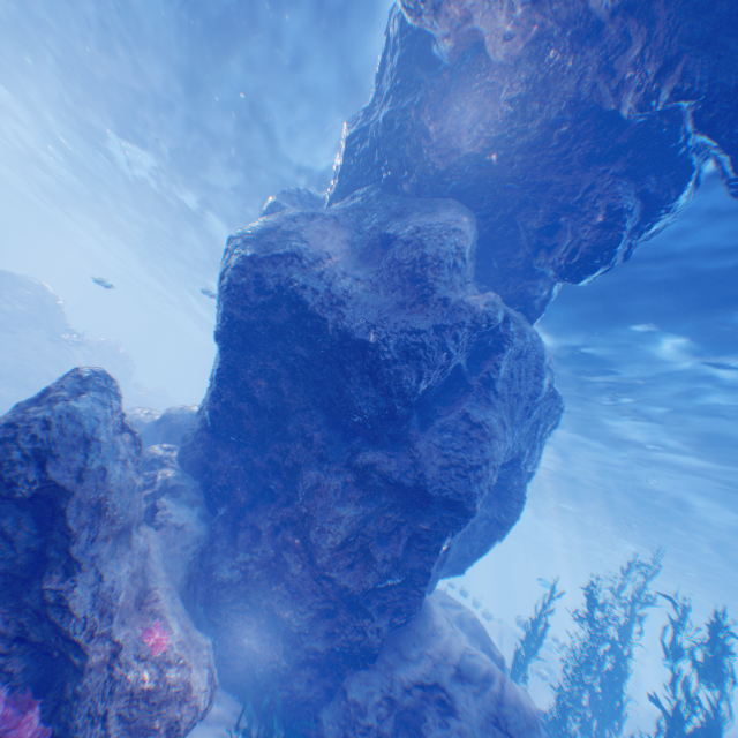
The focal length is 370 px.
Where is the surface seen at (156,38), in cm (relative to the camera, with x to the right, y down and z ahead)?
(-703, -1091, 1219)

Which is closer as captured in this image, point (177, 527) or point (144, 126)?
point (177, 527)

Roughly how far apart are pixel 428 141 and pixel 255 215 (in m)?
13.2

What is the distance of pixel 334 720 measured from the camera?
643 centimetres

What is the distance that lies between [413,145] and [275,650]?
9909 mm

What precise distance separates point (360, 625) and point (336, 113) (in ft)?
41.8

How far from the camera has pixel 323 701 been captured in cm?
668

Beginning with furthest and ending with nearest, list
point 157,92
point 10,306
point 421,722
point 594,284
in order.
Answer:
1. point 10,306
2. point 157,92
3. point 594,284
4. point 421,722

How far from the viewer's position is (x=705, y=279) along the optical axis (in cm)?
888

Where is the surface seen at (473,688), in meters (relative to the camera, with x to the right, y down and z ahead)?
(1.82, 5.59, 6.45)

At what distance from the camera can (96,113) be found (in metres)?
18.5

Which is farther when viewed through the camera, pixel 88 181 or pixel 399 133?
pixel 88 181

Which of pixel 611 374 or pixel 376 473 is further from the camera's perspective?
pixel 611 374

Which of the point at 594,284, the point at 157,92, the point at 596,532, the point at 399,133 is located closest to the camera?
the point at 399,133

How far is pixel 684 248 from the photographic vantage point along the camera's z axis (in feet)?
28.1

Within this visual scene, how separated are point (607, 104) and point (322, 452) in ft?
24.1

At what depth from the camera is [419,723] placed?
20.2 ft

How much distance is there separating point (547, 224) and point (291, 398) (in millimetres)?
6172

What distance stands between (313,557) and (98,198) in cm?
3554

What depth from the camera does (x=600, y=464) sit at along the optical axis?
64.9 ft

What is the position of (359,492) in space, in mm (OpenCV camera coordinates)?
(-173, 2190, 6520)

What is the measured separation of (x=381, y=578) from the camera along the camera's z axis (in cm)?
653

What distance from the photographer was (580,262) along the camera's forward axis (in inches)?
277
